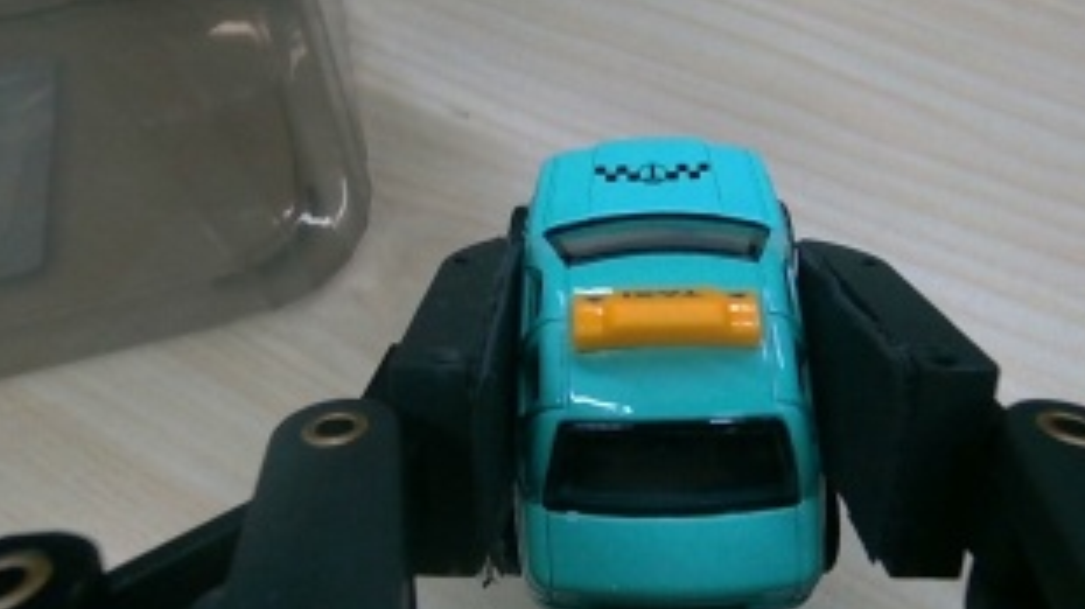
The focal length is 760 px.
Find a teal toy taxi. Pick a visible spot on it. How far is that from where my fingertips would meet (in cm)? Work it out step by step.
Where the fingertips would meet: pixel (654, 292), depth ≈ 11.2 cm
Teal toy taxi: pixel (673, 516), depth ≈ 7.4 cm
Ahead = object depth − fingertip depth = 7.4 − 11.2 = -3.8 cm
Right of the fingertips ≈ -0.1 cm
Down from the fingertips ≈ 2.0 cm
Total distance = √(ahead² + right² + down²) = √((-3.8)² + (-0.1)² + 2.0²) = 4.3 cm
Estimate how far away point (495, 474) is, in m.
0.08
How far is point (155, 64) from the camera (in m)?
0.21
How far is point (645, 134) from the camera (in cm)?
20.5
